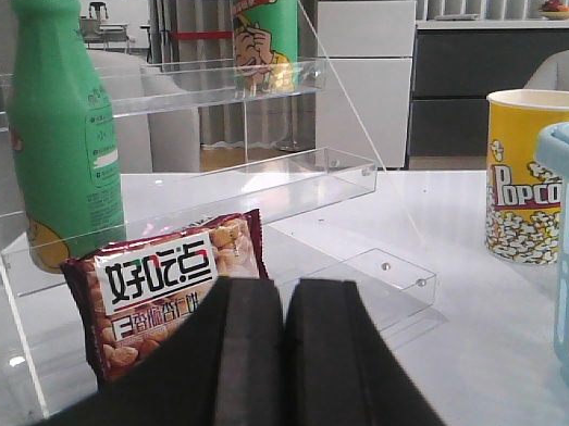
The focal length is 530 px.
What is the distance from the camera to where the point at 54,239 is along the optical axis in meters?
0.355

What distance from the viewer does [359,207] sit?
77.2 cm

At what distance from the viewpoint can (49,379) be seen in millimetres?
423

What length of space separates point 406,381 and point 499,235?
56.4 centimetres

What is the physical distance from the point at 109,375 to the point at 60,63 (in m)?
0.195

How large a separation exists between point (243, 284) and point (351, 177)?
415 millimetres

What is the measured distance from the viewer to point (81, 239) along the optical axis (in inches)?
14.07

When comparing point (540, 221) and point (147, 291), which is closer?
point (147, 291)

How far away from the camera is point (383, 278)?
56.8 centimetres

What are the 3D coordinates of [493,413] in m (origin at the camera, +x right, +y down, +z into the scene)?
(0.146, 0.140, 0.381)

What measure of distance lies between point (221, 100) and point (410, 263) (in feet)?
0.912

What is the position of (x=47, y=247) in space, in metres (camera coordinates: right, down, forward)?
(-0.155, 0.022, 0.353)

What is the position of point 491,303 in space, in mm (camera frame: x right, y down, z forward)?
(199, 87, 518)

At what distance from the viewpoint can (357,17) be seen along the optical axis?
10.493 feet

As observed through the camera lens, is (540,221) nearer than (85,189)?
No

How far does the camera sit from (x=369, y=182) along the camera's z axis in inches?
20.92

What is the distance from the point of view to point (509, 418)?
0.376 meters

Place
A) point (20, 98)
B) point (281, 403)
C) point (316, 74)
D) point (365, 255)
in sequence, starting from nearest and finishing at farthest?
1. point (281, 403)
2. point (20, 98)
3. point (316, 74)
4. point (365, 255)

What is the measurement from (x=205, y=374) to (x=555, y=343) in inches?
16.35

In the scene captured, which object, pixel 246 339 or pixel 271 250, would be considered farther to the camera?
pixel 271 250

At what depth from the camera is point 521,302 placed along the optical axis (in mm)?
519

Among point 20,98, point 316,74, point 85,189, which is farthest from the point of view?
point 316,74

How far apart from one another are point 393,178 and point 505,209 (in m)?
0.320
